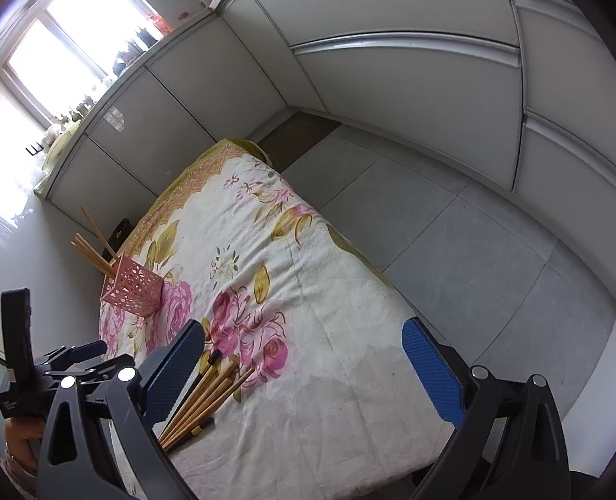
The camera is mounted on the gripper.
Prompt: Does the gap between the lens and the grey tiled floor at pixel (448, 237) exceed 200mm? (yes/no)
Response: Yes

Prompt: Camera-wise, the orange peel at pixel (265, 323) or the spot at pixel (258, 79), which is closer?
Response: I can't answer that: there isn't an orange peel in the photo.

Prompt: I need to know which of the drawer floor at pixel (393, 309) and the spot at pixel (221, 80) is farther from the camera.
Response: No drawer floor in view, so I can't say.

